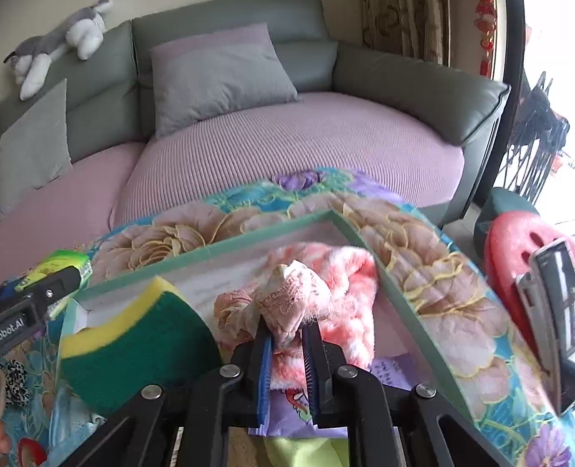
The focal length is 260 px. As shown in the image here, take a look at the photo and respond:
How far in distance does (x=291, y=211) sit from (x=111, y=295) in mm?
220

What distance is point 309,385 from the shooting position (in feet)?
0.250

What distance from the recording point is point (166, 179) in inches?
16.26

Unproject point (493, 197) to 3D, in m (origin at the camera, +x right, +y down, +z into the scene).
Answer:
(0.687, -0.136, 0.648)

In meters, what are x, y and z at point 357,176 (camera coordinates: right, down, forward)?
(0.101, -0.083, 0.355)

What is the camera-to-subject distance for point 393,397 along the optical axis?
0.208 ft

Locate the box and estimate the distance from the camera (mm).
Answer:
[239,240], 229 mm

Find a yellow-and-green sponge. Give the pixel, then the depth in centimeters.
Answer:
(134,357), 11.3 centimeters

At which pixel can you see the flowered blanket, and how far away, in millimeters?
[439, 277], 198 millimeters

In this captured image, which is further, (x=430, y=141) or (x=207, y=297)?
(x=430, y=141)

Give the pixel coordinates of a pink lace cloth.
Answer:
(287, 302)

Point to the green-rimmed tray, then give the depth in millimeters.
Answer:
(214, 248), 226 millimeters

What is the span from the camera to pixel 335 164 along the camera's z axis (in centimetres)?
42.4

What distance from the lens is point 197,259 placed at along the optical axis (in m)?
0.225

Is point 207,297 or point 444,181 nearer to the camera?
point 207,297

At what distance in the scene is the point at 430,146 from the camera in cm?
49.9

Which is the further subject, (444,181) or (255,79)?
(255,79)

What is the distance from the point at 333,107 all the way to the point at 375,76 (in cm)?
29.2

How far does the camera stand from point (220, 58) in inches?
23.46

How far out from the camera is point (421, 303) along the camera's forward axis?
7.09 inches

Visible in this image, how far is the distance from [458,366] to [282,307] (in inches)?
5.51

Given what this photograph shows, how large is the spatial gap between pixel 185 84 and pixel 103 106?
0.378 m
